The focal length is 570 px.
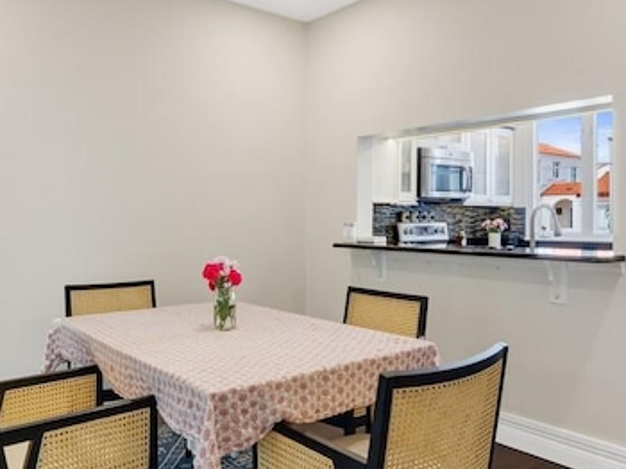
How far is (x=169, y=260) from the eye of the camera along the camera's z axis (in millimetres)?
3775

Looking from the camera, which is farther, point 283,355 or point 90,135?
point 90,135

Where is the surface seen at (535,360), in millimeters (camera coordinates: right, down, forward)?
(1180, 667, 3146)

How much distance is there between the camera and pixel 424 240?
4253 millimetres

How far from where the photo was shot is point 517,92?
3.14 metres

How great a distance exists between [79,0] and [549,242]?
359 cm

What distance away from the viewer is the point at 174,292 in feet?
12.5

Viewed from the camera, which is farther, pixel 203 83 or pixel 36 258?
pixel 203 83

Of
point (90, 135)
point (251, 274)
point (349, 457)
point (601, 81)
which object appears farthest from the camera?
point (251, 274)

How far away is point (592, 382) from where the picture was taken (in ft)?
9.56

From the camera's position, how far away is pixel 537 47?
3.06 m

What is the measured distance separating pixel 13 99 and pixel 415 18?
2.49 meters

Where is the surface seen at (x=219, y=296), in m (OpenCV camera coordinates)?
(-0.41, 0.26, 2.47)

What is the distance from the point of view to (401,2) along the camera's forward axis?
3753 millimetres

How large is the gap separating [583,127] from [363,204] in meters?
1.71

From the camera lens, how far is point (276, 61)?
4.33 meters

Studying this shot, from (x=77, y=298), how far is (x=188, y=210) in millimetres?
1020

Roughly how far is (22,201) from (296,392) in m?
2.20

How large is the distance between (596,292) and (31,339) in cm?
302

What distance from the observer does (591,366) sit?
9.57 feet

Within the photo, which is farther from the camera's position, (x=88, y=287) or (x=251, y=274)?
(x=251, y=274)

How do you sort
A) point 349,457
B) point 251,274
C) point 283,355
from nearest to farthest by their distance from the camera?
point 349,457, point 283,355, point 251,274

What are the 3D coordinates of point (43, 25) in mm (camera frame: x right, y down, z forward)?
(-1571, -1215, 3216)
